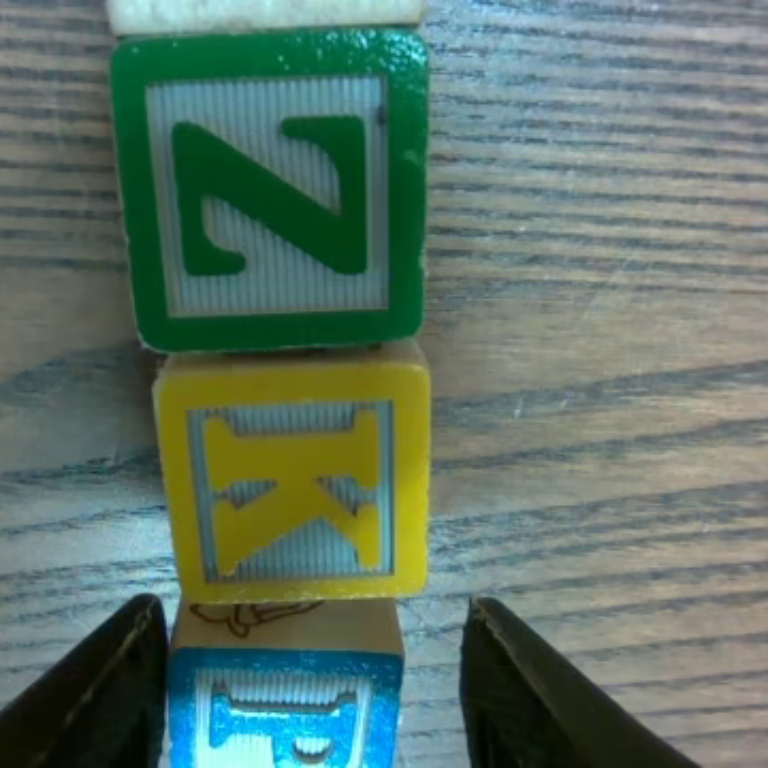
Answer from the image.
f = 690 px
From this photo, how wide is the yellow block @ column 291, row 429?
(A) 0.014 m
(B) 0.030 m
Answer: B
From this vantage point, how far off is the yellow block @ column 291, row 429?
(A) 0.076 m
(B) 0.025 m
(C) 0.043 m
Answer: A
